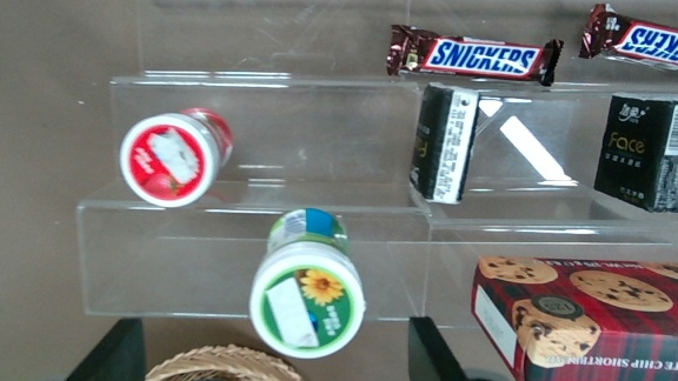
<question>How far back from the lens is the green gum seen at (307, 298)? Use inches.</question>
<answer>approx. 8.4 in</answer>
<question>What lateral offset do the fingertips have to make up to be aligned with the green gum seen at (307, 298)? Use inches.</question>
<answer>0.4 in to the right</answer>
